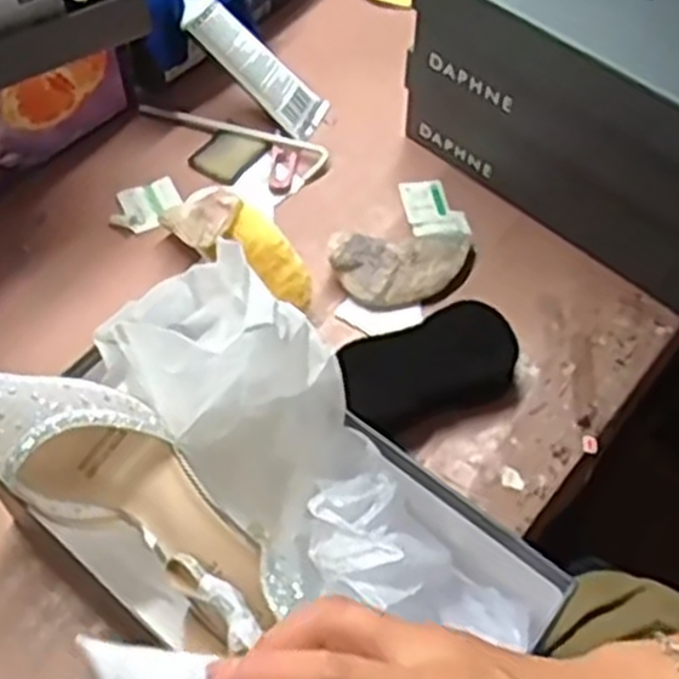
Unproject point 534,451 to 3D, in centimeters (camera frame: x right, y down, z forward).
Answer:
(12.6, 7.1, 63.2)

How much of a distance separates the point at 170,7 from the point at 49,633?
0.453 m

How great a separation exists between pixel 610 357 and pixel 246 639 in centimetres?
32.5

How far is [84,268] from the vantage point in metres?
0.698

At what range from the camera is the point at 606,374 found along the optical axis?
657 mm

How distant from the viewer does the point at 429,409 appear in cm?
63.8

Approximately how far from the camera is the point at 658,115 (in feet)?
1.790

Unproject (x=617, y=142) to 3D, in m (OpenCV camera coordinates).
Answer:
(0.172, -0.122, 0.576)

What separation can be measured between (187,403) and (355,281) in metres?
0.195

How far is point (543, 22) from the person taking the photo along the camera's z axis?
1.862 ft

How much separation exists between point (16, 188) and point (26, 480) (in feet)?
0.964

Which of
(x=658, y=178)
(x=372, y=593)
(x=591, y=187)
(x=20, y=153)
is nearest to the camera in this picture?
(x=372, y=593)

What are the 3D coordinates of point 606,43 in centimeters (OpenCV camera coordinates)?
(16.1, -17.8, 55.3)

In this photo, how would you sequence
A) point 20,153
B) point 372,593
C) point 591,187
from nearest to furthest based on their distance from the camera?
1. point 372,593
2. point 591,187
3. point 20,153

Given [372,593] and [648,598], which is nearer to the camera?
[372,593]

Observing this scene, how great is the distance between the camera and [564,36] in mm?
560

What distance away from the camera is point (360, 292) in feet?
2.245

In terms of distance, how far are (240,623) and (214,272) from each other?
0.598ft

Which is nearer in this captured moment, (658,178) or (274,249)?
(658,178)

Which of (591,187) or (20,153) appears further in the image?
(20,153)

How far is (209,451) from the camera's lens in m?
0.585

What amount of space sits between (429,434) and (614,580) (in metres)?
0.143

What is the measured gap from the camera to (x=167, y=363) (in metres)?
0.518
